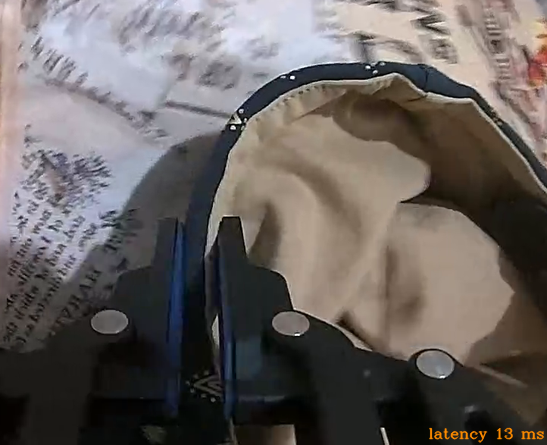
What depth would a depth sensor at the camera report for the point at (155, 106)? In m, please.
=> 0.161 m
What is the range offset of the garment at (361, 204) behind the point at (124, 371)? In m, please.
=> 0.067 m
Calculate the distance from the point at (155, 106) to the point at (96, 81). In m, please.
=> 0.023 m
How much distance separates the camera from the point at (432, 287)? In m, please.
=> 0.147 m
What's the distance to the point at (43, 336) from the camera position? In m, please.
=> 0.156 m
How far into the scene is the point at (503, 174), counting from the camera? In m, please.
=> 0.148 m
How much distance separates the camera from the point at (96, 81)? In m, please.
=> 0.150 m
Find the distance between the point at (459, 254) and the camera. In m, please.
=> 0.153 m
